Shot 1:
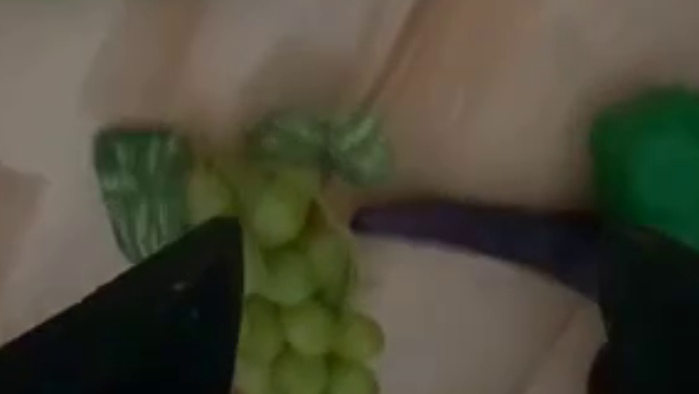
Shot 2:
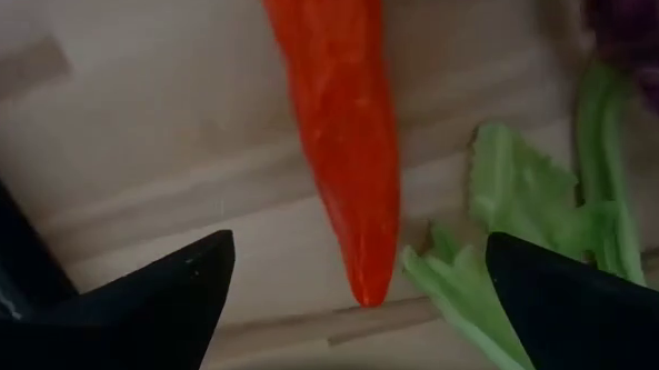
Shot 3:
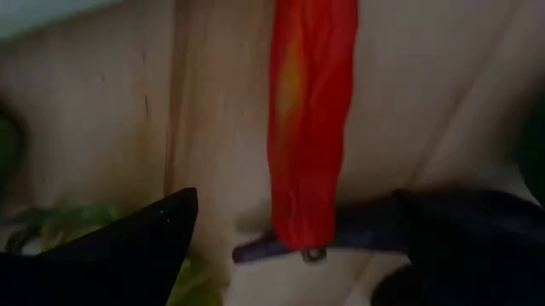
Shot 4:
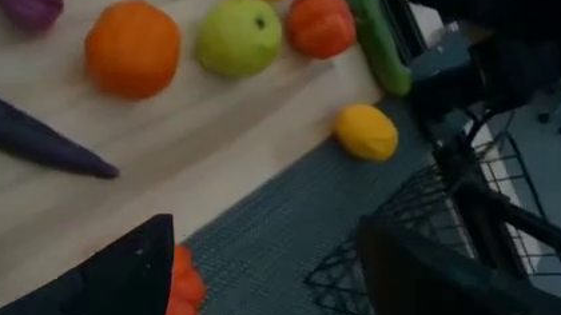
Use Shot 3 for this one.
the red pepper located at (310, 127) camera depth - 10.3 centimetres.
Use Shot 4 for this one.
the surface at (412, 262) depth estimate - 8.4 centimetres.
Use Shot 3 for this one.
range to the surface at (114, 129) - 12.9 centimetres.
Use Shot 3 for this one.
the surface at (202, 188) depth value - 15.1 centimetres.
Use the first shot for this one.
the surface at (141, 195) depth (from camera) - 27.0 centimetres.
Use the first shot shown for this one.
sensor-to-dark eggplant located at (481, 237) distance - 32.0 centimetres.
